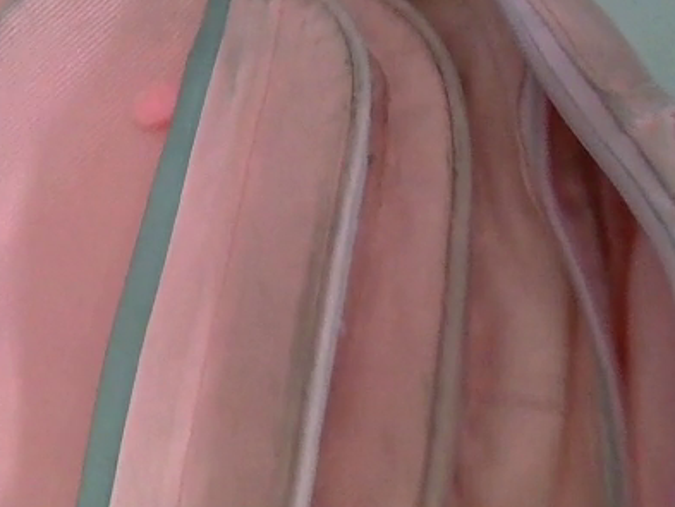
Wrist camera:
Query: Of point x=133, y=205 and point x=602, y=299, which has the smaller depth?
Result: point x=602, y=299
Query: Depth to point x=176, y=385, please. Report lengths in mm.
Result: 171 mm
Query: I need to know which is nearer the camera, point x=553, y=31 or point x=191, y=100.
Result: point x=553, y=31
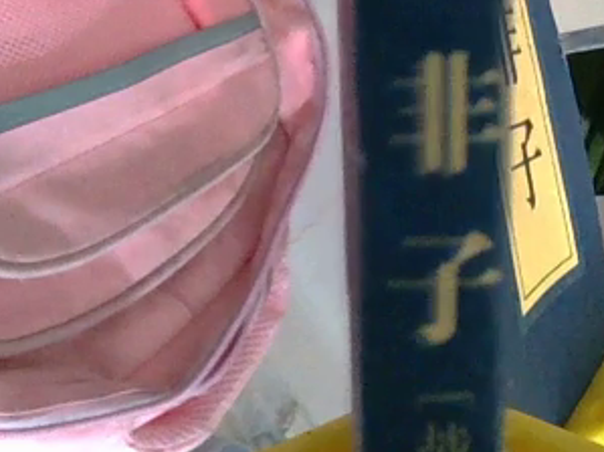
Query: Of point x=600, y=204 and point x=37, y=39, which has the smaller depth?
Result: point x=600, y=204
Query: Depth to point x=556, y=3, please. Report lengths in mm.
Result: 784 mm
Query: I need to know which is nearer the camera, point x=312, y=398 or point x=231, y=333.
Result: point x=231, y=333
